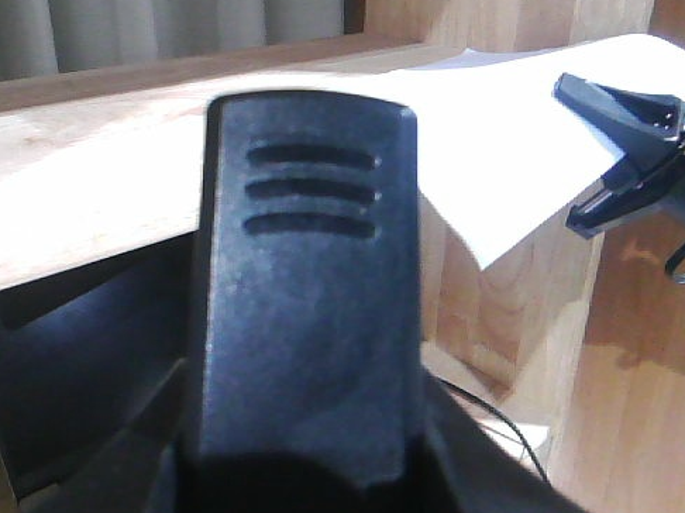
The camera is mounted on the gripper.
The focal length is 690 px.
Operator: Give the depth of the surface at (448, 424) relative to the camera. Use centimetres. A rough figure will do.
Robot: Around 9 cm.
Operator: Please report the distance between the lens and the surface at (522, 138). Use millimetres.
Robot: Around 393 mm.
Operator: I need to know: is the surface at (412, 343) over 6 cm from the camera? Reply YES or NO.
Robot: YES.
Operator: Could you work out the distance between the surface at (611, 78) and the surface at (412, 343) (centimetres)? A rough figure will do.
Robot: Around 37 cm.
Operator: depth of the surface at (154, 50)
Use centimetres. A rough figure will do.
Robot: Around 68 cm.
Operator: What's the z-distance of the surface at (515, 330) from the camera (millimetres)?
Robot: Around 715 mm.
